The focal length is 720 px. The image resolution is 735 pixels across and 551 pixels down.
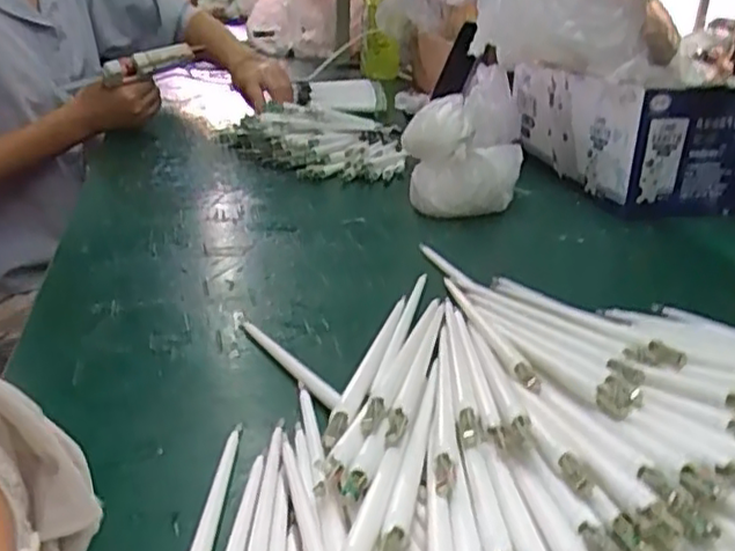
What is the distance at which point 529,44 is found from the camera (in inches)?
32.69

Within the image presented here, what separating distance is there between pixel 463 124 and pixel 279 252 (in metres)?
0.223

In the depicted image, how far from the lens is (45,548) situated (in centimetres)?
21.2

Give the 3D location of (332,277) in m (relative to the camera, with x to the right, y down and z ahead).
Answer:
(-0.027, 0.001, 0.562)

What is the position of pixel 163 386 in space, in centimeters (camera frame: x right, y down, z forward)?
(-11.9, 6.5, 42.4)

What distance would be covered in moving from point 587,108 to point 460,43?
336 mm

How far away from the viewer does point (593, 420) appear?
0.336 meters

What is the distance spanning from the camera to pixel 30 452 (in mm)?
211

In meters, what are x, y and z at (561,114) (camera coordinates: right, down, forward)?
(0.221, -0.183, 0.822)

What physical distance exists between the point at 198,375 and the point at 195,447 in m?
0.077

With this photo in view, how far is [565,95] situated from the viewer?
80.8cm

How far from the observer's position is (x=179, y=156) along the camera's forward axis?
2.949ft

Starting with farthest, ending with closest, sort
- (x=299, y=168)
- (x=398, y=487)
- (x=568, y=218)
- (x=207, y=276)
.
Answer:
1. (x=299, y=168)
2. (x=568, y=218)
3. (x=207, y=276)
4. (x=398, y=487)

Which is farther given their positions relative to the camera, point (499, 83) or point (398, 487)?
point (499, 83)

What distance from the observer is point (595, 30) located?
28.94 inches

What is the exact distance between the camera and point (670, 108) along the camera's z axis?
2.304ft

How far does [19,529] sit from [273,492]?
0.499 ft

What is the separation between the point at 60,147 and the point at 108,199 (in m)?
0.321

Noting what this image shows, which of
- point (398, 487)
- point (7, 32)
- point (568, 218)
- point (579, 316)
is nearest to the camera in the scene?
point (398, 487)

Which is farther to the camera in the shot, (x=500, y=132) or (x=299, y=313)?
(x=500, y=132)

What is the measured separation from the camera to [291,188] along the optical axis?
2.670 ft

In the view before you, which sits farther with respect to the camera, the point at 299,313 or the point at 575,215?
the point at 575,215

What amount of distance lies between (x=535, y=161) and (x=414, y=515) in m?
0.692
